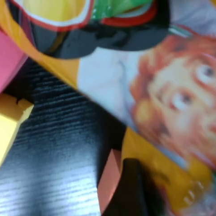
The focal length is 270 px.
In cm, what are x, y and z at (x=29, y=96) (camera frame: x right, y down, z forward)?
(-5.2, -0.8, 17.9)

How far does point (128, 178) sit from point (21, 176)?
0.408 feet

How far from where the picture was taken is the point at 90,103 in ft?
0.609

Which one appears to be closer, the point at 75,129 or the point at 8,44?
the point at 8,44

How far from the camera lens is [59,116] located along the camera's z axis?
0.186m

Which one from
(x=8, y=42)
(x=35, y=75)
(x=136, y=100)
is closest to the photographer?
(x=136, y=100)

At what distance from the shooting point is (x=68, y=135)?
190mm

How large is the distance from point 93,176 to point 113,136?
0.034 meters

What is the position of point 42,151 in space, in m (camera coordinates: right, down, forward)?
(-0.046, 0.031, 0.191)

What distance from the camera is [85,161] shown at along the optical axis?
19.6cm

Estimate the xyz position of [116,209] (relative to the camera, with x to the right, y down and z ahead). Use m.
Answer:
(0.002, 0.028, 0.075)

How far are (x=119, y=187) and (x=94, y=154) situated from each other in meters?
0.110

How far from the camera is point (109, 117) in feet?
0.622

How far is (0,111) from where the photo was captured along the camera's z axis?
14.3 centimetres

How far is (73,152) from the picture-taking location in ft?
0.634

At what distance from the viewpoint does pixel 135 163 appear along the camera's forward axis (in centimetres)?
10.4

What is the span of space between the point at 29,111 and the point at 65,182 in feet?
0.199

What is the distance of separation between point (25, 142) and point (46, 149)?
0.016 metres

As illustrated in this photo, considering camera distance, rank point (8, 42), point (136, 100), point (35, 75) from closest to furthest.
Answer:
point (136, 100), point (8, 42), point (35, 75)

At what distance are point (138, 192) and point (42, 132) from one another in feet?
0.388

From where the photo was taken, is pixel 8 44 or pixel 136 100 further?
pixel 8 44

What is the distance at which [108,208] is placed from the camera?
0.246 ft

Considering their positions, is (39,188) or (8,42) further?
(39,188)
